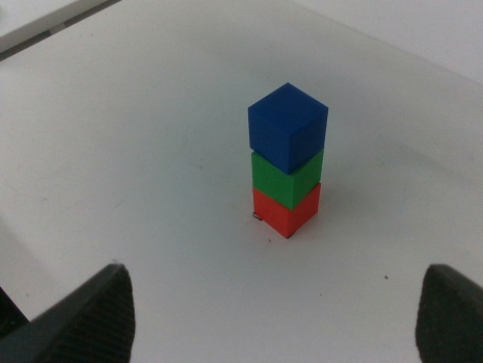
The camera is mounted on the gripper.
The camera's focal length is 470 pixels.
The TCP must translate sideways to align with the green cube @ (x=284, y=186), by 2.3 cm right.
Relative to the gripper, the blue cube @ (x=288, y=114) is on the right.
Along where the gripper points, the separation between its tips and the green cube @ (x=284, y=186) is 30.2 cm.
The blue cube @ (x=288, y=114) lies ahead of the gripper tips, along the gripper axis, by 28.2 cm.
